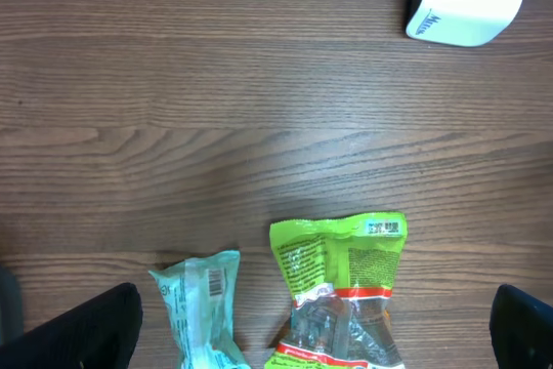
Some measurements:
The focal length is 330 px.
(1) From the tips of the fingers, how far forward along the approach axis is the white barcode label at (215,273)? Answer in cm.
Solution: Estimated 17.8 cm.
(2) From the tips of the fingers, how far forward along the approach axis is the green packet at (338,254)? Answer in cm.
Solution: Estimated 18.7 cm.
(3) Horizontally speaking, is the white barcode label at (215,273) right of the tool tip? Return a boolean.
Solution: False
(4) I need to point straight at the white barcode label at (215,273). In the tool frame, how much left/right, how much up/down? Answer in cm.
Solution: Move the gripper 9.2 cm left and 14.4 cm down.
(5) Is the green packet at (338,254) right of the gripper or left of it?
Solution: That's right.
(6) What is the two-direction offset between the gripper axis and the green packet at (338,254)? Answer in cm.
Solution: The alignment correction needed for the green packet at (338,254) in the gripper frame is 2.6 cm right and 12.8 cm down.
